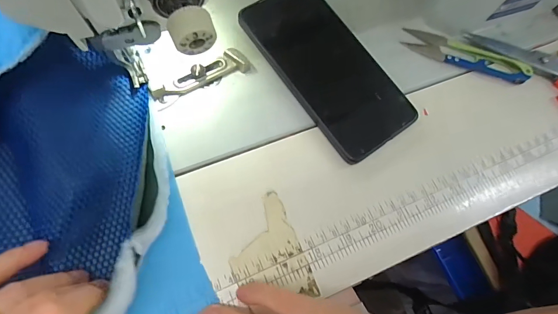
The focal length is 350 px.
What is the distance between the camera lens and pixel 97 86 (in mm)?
254

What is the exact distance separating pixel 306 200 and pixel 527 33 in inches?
10.86

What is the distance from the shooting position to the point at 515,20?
33.2cm

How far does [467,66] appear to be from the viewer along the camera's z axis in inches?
12.30

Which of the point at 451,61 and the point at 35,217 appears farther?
the point at 451,61

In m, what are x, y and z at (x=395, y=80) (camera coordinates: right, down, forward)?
(0.100, -0.065, 0.294)

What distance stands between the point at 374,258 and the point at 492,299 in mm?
170

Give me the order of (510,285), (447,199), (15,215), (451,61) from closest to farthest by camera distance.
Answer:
(15,215)
(447,199)
(451,61)
(510,285)

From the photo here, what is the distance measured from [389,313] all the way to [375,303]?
1.26 inches

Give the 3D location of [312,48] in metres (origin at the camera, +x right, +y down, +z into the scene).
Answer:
(0.029, -0.092, 0.294)

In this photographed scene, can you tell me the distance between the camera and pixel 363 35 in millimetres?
308

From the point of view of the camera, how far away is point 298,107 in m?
0.28

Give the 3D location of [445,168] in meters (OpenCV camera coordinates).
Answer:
(0.140, 0.009, 0.289)

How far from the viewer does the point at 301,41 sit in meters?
0.29

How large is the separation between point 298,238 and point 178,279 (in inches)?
3.48

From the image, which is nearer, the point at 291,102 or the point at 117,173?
the point at 117,173

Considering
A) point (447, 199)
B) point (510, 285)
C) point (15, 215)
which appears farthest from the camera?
point (510, 285)

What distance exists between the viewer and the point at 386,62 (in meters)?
0.30

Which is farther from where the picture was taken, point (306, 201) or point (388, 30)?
point (388, 30)

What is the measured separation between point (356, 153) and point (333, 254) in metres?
0.08

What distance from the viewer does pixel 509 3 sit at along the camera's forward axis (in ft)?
0.98

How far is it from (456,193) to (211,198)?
7.72 inches

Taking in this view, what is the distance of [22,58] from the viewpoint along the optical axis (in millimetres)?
209
